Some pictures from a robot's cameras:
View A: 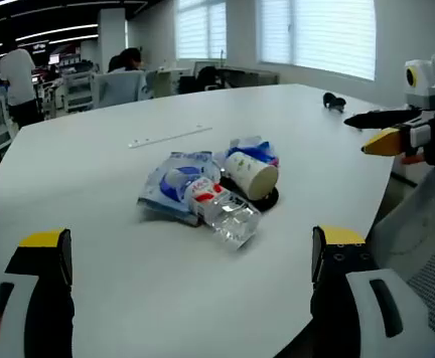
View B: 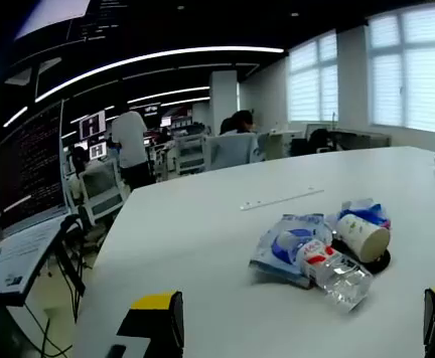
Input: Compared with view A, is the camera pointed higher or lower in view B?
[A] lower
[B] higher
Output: B
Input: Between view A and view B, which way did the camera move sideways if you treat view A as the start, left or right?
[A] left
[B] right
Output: A
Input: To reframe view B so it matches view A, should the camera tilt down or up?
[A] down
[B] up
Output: A
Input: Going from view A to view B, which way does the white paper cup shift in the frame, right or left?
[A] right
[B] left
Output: A
